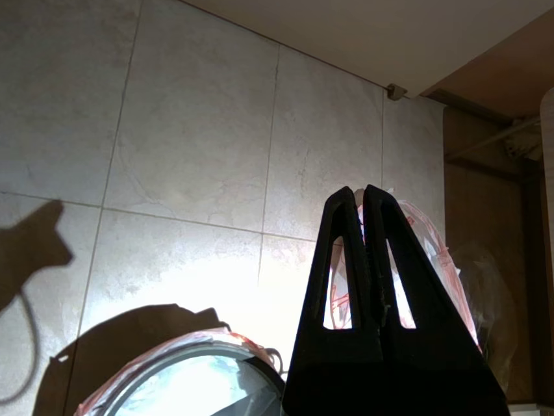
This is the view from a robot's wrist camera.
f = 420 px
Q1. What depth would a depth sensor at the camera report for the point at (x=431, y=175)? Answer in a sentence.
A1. The depth is 45.3 inches.

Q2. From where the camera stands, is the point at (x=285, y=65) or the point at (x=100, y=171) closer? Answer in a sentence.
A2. The closer one is the point at (x=100, y=171).

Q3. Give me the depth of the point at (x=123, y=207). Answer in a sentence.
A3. The camera is 32.3 inches from the point at (x=123, y=207).

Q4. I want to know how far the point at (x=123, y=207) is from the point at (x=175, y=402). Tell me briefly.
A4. About 15.9 inches, straight-line.

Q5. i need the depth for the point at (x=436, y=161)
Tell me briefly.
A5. Somewhere near 46.1 inches.

